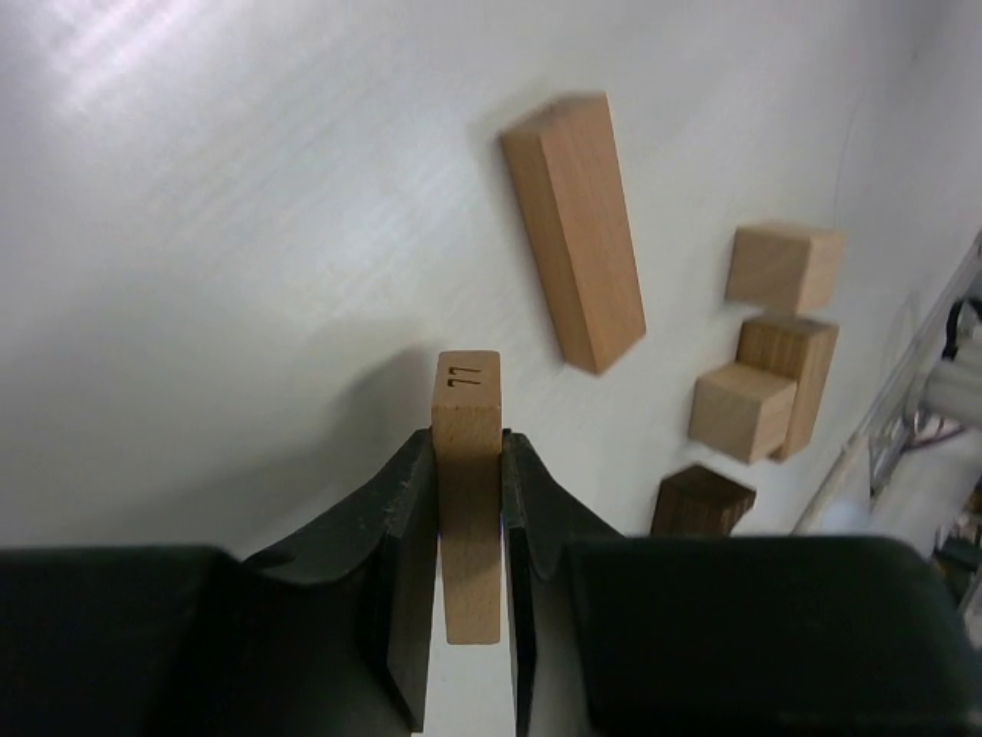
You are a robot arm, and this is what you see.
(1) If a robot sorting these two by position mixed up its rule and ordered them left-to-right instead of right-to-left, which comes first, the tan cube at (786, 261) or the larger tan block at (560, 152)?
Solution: the larger tan block
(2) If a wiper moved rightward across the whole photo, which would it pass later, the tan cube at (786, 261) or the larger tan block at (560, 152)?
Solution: the tan cube
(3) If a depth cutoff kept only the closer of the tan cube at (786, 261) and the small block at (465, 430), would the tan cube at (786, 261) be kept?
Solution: no
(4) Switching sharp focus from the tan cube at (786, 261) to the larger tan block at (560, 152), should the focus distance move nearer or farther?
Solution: nearer
